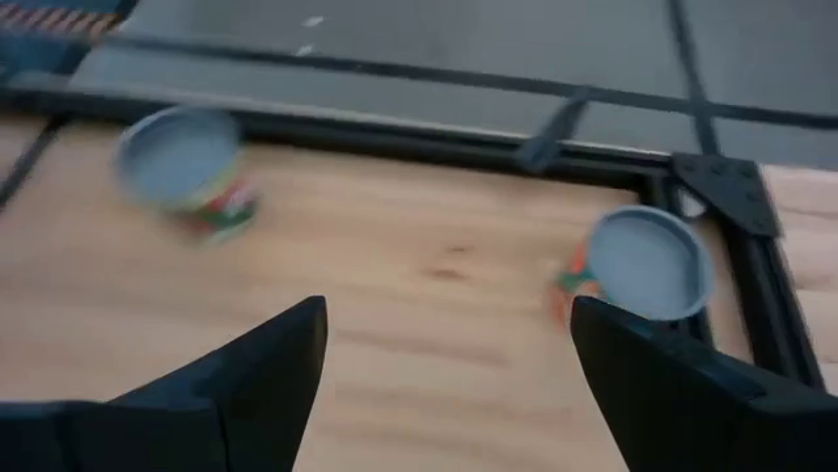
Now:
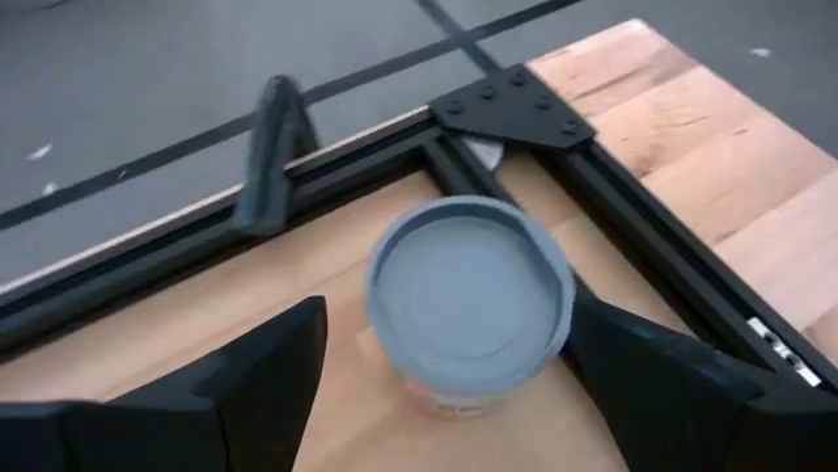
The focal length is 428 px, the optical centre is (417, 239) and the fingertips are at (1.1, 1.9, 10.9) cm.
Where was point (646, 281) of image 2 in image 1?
[750, 350]
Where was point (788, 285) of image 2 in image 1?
out of view
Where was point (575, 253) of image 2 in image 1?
[714, 302]
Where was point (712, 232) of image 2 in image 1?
[824, 352]
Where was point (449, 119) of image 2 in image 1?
[681, 171]
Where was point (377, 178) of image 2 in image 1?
[605, 179]
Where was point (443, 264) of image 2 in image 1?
[636, 244]
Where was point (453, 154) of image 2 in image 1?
[667, 193]
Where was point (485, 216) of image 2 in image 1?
[678, 237]
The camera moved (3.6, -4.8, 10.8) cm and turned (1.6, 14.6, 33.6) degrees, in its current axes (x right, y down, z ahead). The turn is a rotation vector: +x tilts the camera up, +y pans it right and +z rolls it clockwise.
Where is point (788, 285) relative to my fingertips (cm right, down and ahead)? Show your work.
Same point in image 1: out of view, so can't triangulate
Depth by eye ≈ 18.0 cm
Right of the camera ≈ 15.8 cm
Down from the camera ≈ 2.0 cm
Offset = (right, down, depth) − fingertips = (15.8, 2.0, 18.0) − (1.1, 1.9, 10.9) = (14.7, 0.1, 7.1) cm
Would closing now pinch that exact spot? no
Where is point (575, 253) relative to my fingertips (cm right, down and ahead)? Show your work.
Same point in image 1: (714, 302)
Lens distortion: small
With the camera's turn undone = (714, 302) rotated by (-1.6, -14.6, -33.6) degrees = (569, 181)
Shift in y = 181 − 253 = -72 px
Pixels from centre = 181 − 239 = -58 px
Depth = (focal length × move down − pixels from centre × move ahead) / shift = (428 × (-4.8) − (-58) × 10.8) / (-72) = (-2054.4 − (-626.4)) / (-72) = -1428 / (-72) = 19.8 cm
Right of the camera = (x − centre x) × depth / focal length = (575 − 417) × 19.8 / 428 = 7.3 cm
Down from the camera = (y − centre y) × depth / focal length = (253 − 239) × 19.8 / 428 = 0.6 cm
Offset = (right, down, depth) − fingertips = (7.3, 0.6, 19.8) − (1.1, 1.9, 10.9) = (6.2, -1.3, 8.9) cm
Would closing now pinch that exact spot? no
